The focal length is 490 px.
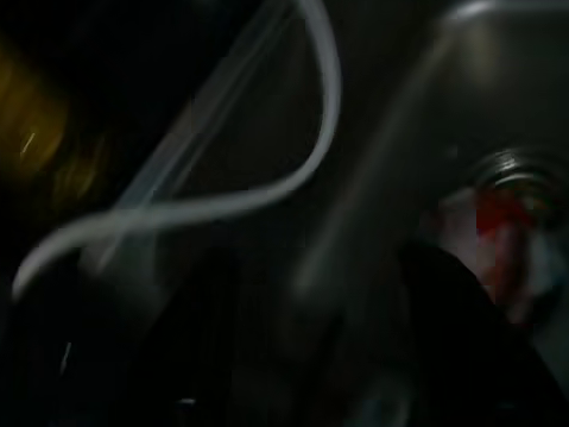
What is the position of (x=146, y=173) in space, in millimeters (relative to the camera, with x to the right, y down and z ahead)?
(-103, -30, 356)

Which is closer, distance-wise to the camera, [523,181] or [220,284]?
[220,284]

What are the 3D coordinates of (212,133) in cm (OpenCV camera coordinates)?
(-5.8, -6.3, 37.9)

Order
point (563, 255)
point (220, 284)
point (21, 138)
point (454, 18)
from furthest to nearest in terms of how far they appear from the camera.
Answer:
point (454, 18) → point (563, 255) → point (21, 138) → point (220, 284)

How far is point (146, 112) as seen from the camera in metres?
0.377

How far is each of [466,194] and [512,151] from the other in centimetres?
6.1

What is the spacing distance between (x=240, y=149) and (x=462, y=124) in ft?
0.799

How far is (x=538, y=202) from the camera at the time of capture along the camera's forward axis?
0.437m

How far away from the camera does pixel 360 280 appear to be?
45.5 centimetres

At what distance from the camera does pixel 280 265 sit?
445mm

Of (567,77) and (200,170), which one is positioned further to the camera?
(567,77)

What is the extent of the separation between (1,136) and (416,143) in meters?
0.377

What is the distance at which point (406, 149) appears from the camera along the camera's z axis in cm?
50.3

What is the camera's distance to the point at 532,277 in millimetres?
416

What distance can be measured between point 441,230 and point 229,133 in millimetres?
216

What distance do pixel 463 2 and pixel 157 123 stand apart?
0.371 m

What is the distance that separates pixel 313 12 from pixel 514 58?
0.774ft

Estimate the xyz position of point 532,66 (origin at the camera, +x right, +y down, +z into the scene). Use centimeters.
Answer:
(25.2, -15.0, 48.9)

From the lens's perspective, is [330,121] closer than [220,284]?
No

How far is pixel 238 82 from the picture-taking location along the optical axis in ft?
1.273

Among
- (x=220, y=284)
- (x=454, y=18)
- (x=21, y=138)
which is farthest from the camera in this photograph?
(x=454, y=18)

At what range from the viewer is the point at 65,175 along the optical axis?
1.157 ft

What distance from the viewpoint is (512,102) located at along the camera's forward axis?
0.484 metres
